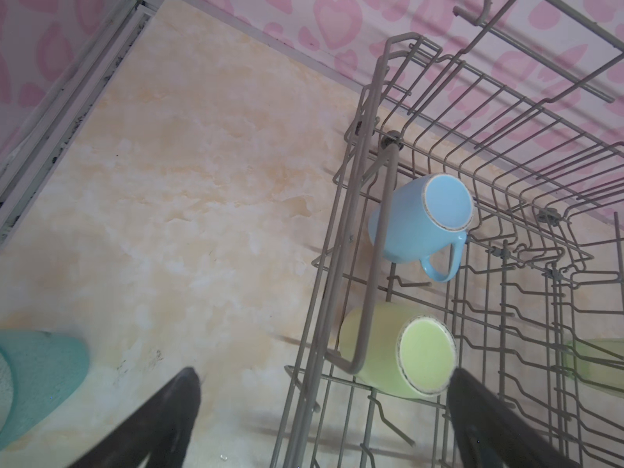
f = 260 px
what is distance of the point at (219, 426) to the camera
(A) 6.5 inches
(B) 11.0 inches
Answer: (B)
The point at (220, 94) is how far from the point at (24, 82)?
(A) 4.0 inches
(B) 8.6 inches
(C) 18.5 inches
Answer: (B)
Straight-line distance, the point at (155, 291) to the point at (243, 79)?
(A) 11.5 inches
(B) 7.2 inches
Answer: (A)
